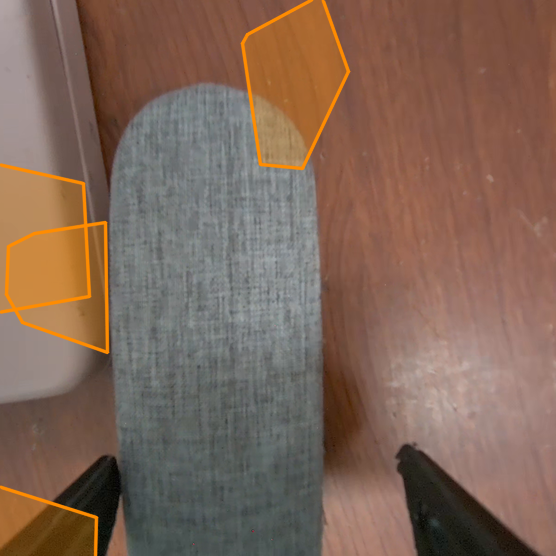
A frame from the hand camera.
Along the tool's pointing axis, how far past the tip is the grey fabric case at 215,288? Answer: approx. 1.0 centimetres
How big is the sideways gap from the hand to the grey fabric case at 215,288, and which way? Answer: left: 1.3 centimetres
